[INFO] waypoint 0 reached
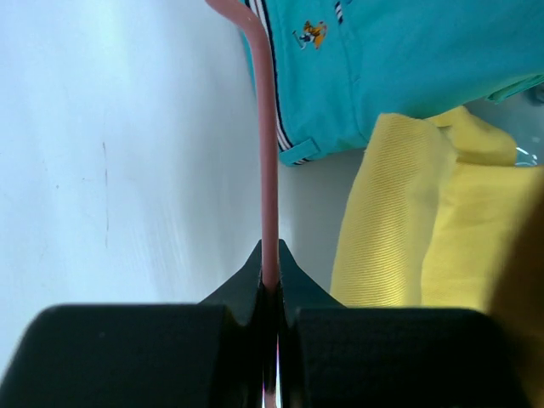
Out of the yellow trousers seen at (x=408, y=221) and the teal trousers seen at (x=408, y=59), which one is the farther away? The teal trousers.
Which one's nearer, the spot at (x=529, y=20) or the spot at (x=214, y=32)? The spot at (x=529, y=20).
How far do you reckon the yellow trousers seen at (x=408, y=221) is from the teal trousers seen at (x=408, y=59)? ~105 millimetres.
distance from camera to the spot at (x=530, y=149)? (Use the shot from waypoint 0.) ~314 millimetres.
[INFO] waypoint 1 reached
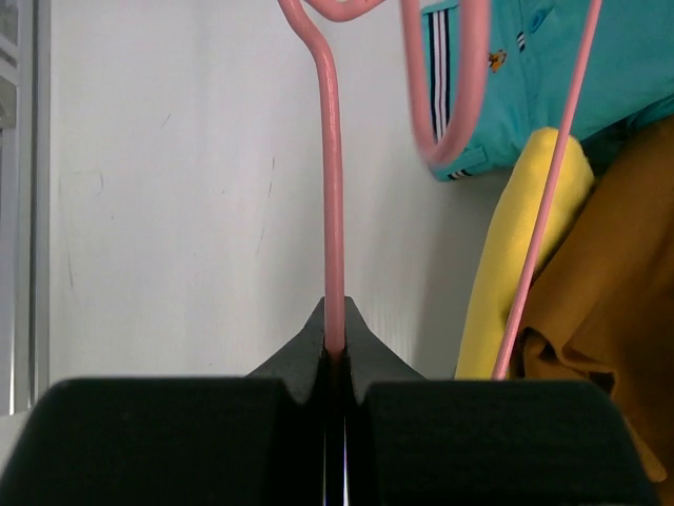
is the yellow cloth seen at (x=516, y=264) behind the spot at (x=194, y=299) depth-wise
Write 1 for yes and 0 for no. 0
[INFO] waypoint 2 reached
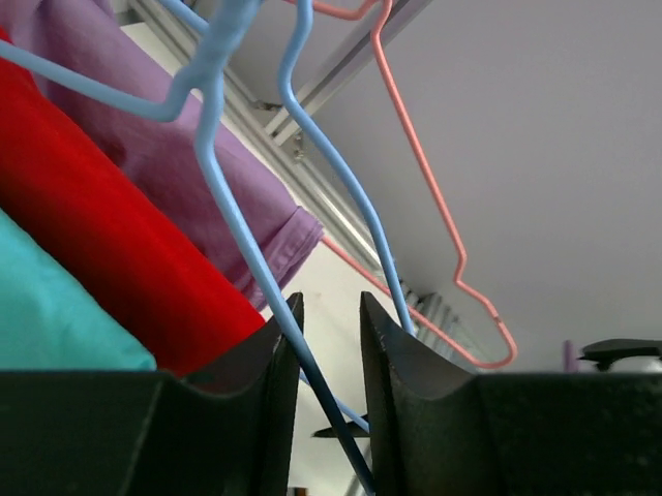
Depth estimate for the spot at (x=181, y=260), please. ~199 millimetres.
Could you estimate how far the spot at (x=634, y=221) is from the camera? ~604 millimetres.
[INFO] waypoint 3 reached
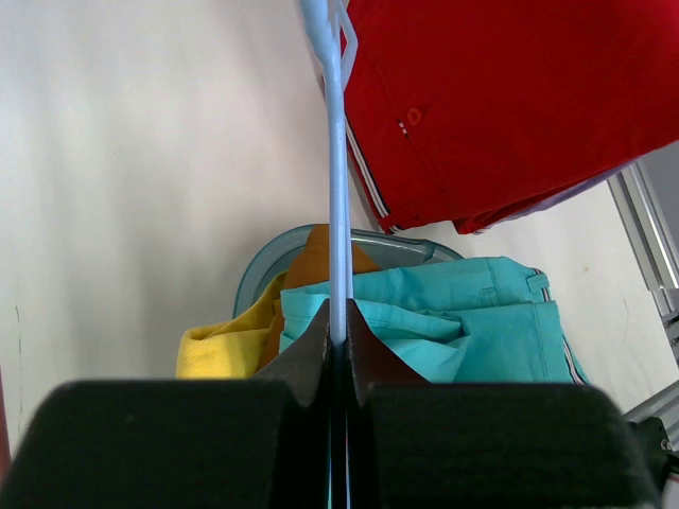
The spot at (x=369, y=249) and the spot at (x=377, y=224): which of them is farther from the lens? The spot at (x=377, y=224).
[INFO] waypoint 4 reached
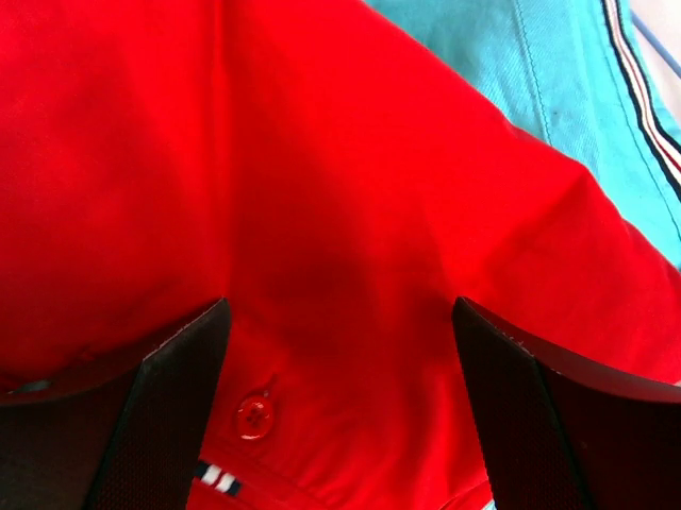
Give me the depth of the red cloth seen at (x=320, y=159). ~137 millimetres.
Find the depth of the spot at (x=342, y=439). ~145 millimetres.
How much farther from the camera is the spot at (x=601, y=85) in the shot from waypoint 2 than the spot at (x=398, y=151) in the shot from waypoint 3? 132 millimetres.
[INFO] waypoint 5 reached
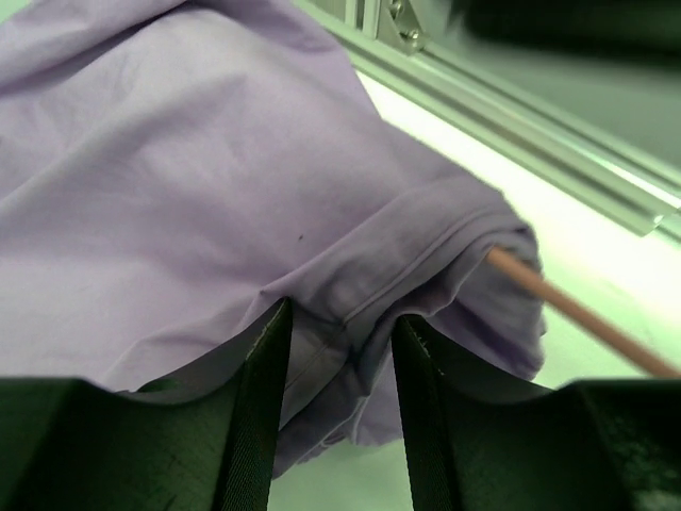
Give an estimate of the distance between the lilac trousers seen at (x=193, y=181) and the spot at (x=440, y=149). ~262 millimetres.
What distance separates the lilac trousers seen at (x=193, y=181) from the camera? ~160 millimetres.
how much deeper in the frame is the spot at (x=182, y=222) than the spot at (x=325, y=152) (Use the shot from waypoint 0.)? ~70 millimetres.
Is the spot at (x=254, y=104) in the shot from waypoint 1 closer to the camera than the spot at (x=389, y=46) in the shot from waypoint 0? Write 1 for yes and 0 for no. 0
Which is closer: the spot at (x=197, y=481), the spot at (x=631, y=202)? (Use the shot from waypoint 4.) The spot at (x=197, y=481).
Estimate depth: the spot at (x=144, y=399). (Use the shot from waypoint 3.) ~33 millimetres.
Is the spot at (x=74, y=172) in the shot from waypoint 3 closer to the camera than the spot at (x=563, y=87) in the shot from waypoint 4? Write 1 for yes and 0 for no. 0
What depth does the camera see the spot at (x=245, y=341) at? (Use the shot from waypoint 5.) ~103 millimetres.
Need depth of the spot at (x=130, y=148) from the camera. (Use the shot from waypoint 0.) ~316 millimetres.
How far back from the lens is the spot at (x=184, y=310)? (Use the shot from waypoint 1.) ~375 millimetres.
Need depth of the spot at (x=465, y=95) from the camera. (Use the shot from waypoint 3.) ~305 millimetres.
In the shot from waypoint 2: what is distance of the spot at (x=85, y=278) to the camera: ~193 millimetres.
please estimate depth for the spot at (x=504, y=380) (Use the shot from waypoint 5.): ~78 millimetres.
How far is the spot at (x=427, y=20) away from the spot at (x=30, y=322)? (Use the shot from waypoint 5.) ~383 millimetres.
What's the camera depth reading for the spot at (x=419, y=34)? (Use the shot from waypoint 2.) ~566 millimetres.
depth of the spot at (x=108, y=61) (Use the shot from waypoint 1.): ~416 millimetres.
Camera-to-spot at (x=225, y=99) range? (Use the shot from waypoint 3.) ~427 millimetres.
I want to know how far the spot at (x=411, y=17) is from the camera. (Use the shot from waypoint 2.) ~481 millimetres.
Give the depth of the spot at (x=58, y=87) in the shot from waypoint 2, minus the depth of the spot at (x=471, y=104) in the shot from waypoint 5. -110 millimetres.
